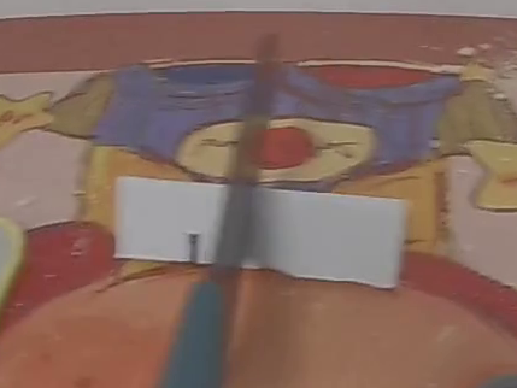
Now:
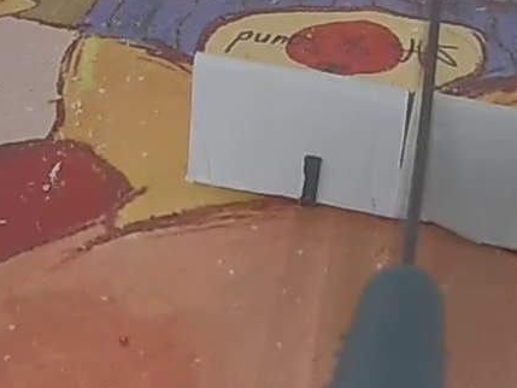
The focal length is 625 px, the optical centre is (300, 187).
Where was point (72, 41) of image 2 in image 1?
[86, 148]
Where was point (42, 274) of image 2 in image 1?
[77, 306]
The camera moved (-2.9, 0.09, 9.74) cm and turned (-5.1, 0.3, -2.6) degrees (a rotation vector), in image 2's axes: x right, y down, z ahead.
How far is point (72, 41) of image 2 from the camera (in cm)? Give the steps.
Match in image 1: (86, 148)
Lens distortion: too large to triangulate
Depth ≈ 22.9 cm
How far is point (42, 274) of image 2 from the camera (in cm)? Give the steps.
Match in image 1: (77, 306)
Lens distortion: too large to triangulate
Depth ≈ 14.6 cm
